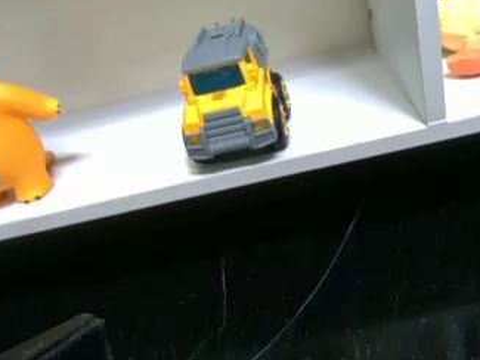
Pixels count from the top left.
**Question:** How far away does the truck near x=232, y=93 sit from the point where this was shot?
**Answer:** It's 288 millimetres away.

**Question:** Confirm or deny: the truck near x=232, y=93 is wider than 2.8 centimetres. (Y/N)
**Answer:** Y.

